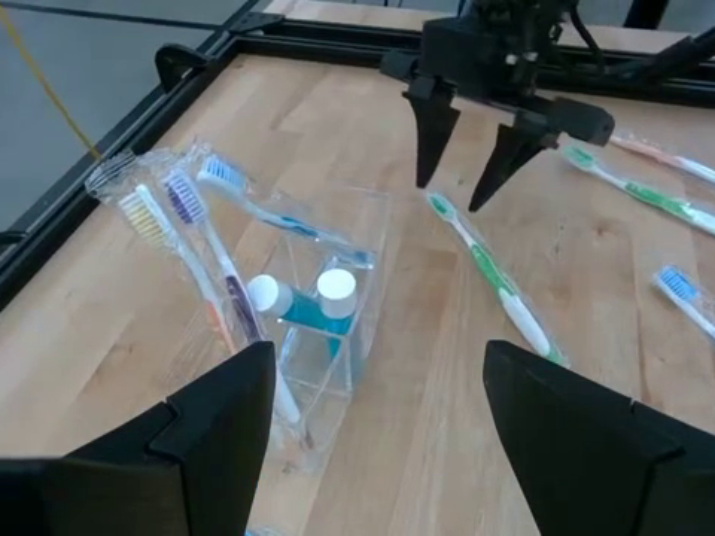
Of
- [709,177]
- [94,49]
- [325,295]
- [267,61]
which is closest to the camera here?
[325,295]

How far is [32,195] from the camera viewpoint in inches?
69.20

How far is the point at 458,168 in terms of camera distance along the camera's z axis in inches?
19.02

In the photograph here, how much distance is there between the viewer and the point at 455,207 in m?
0.446

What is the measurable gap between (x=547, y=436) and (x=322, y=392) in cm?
26.4

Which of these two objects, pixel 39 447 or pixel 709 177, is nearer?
pixel 39 447

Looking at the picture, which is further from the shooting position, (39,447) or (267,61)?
(267,61)

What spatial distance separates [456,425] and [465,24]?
0.845ft

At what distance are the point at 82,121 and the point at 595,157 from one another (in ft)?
7.237

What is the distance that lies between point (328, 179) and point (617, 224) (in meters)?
0.264

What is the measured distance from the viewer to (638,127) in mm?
516

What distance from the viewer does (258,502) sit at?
0.943 feet

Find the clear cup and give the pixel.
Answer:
(328, 322)

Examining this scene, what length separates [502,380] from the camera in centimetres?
9.8

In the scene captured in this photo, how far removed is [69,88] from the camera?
2.234m

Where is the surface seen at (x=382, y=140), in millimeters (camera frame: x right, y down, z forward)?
(25, -135, 516)

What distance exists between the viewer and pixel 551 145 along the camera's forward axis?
348 millimetres

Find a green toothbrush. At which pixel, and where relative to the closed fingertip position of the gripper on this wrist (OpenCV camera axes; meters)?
(493,279), offset (0.103, -0.011, 0.277)

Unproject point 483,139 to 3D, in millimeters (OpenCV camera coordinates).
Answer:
(131, -135, 512)
